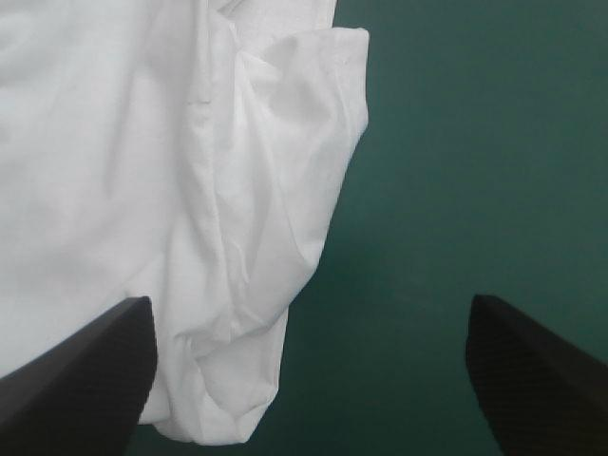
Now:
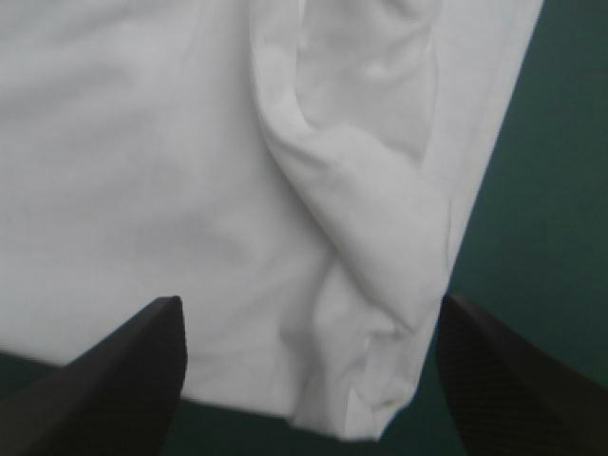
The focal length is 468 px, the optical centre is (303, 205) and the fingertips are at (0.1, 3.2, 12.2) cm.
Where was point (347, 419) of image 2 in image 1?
[202, 425]
